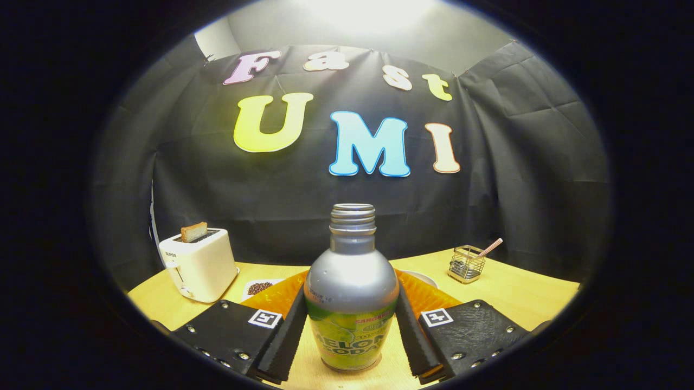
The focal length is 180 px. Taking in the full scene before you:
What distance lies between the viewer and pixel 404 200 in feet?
2.186

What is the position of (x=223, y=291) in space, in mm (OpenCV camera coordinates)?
(-294, 236, 274)

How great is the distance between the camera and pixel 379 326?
3.48 inches

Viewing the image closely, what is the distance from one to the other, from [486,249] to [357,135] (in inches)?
23.87

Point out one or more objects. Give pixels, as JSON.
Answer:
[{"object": "table", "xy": [515, 292]}]

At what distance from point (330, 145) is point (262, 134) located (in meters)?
0.258

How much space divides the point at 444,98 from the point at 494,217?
827mm

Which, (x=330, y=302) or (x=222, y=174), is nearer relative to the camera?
(x=330, y=302)

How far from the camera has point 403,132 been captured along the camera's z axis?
677 millimetres

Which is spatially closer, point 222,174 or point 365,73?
point 222,174

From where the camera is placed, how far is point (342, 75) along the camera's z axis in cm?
62.3

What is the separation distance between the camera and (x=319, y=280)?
9.2cm

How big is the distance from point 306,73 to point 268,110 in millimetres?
292

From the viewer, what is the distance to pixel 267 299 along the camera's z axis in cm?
8.6

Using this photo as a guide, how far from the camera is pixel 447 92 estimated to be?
2.598 feet

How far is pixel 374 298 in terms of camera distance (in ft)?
0.276

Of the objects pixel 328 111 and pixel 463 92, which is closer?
pixel 328 111

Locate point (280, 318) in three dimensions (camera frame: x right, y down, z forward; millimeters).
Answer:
(-36, 66, 65)
